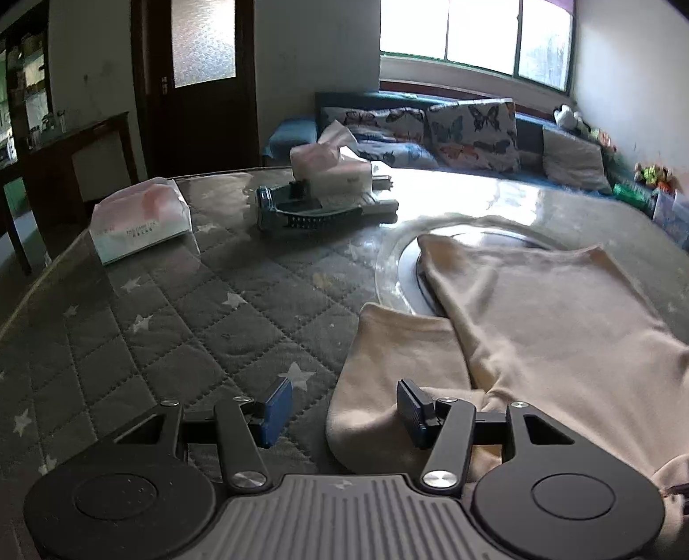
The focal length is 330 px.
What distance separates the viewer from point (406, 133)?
1.780 m

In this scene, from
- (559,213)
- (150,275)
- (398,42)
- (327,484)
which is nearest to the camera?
(327,484)

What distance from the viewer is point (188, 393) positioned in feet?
0.631

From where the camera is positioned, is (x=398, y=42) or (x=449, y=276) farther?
(x=398, y=42)

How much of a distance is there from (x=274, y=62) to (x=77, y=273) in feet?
6.364

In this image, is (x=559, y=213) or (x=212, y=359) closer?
(x=212, y=359)

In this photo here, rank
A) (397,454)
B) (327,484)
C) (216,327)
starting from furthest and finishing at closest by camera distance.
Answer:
(216,327) > (397,454) > (327,484)

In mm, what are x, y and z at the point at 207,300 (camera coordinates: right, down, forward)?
(-120, 17, 270)

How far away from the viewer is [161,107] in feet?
6.291

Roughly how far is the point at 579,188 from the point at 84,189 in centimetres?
349.0

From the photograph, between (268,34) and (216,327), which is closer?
(216,327)

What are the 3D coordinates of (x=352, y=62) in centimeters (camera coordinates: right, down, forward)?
(5.1, -138.7, 174.4)

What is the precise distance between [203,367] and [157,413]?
137 millimetres

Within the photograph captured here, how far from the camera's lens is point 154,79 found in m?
1.749

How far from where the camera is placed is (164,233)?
1.123 feet

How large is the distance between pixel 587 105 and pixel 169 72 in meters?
3.588

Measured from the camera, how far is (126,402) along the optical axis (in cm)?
18.0

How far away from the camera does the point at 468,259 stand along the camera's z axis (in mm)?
329

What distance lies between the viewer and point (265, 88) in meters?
1.781

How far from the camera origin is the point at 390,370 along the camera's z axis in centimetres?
20.8

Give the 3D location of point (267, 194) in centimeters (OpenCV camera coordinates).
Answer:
(-8.5, -9.7, 35.3)

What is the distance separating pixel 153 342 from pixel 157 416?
0.573 feet

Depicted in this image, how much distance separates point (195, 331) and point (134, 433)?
179 millimetres
